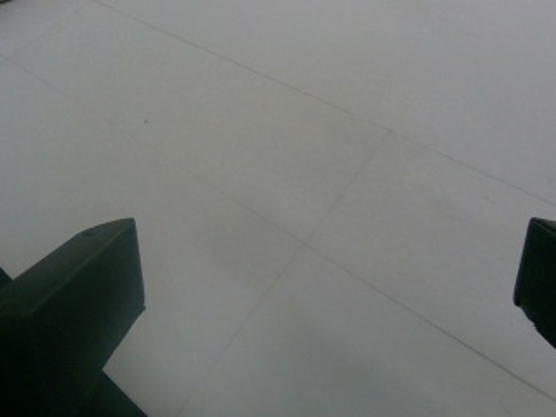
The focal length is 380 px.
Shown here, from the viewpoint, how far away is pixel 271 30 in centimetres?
29.7

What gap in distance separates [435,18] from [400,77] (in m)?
0.069

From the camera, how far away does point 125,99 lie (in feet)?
0.913

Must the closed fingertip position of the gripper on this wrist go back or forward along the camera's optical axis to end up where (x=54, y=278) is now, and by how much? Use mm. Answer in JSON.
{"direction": "back", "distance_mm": 48}

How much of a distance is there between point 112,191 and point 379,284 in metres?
0.169

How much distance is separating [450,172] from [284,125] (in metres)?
0.106

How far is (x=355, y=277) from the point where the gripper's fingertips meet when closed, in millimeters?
88

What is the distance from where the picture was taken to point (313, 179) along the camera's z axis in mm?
223

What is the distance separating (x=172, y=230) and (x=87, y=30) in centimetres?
22.2

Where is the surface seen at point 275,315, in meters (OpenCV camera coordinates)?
(-0.001, 0.053, 0.187)

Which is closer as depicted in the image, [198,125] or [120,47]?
[198,125]

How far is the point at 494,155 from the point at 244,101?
0.162m

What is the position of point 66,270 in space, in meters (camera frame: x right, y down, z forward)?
(-0.036, 0.011, 0.067)

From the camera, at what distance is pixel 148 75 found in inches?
11.35

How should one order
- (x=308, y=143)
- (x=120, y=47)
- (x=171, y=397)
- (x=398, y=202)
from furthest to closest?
(x=120, y=47) → (x=308, y=143) → (x=398, y=202) → (x=171, y=397)

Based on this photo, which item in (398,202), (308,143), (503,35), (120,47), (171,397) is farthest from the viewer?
(120,47)

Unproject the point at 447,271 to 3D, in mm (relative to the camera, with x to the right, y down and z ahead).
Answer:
(85, 32, 185)

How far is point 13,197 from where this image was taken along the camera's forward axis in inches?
9.73

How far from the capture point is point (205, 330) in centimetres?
18.8

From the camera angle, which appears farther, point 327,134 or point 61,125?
point 61,125

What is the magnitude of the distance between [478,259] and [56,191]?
0.251 meters

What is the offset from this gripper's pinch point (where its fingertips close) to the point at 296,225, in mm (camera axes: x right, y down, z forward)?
(-3, 3, 98)

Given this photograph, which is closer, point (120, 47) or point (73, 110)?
point (73, 110)

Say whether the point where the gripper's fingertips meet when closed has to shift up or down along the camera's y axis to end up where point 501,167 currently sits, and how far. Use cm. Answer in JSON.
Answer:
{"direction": "up", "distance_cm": 3.0}

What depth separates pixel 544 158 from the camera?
0.209m

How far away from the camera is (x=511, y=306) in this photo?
6.79 inches

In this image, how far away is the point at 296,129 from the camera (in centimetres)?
24.3
